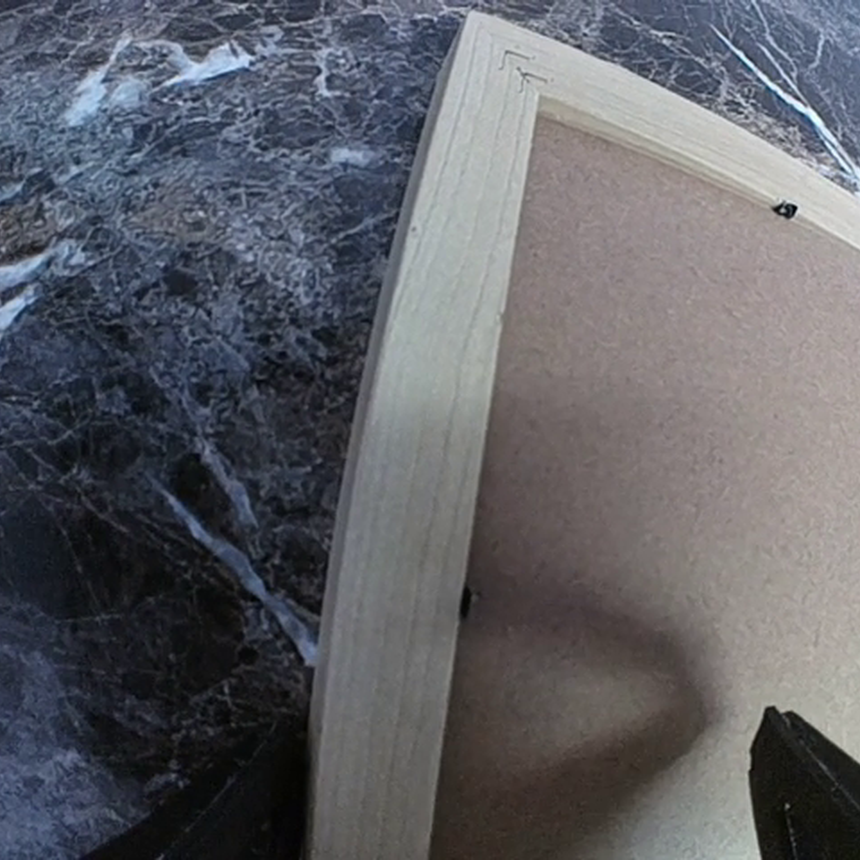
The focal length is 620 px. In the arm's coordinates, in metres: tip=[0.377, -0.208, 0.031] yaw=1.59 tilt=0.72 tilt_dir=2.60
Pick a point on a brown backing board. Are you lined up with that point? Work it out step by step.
Brown backing board: at (780, 484)
Where the gripper would land if it went straight down: (502, 738)
Offset right in the image ≈ 0.071 m
Offset up in the image ≈ 0.049 m
Image right, in the arm's axes = (cos(yaw), sin(yaw)) = (cos(1.59), sin(1.59)) = (-0.019, 1.000)
Image up, in the arm's axes = (-sin(yaw), cos(yaw)) = (-1.000, -0.019)
Move = offset right · image right + offset up · image up = 0.071 · (-0.019, 1.000) + 0.049 · (-1.000, -0.019) = (-0.050, 0.070) m
Goal = tip + move = (0.377, -0.208) + (-0.050, 0.070) = (0.327, -0.138) m
Length of the move = √((-0.050)² + 0.070²) = 0.086 m
Lined up (within 0.02 m)? 0.086 ≥ 0.02, so no
